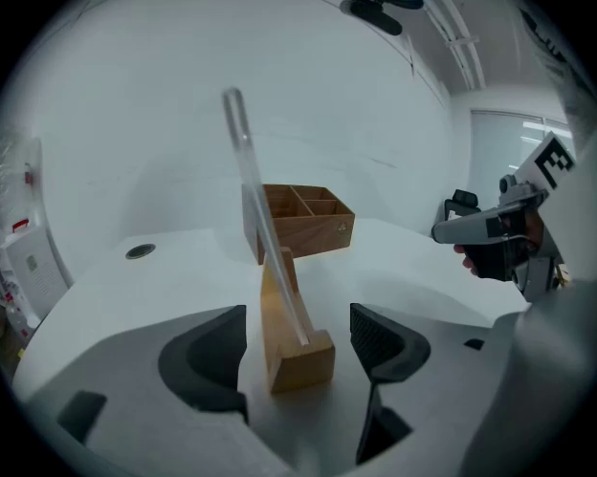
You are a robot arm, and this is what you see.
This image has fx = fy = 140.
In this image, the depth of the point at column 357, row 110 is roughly 58.3 cm.
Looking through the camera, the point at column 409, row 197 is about 103.0 cm away.
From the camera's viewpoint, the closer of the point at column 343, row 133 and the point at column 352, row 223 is the point at column 352, row 223.
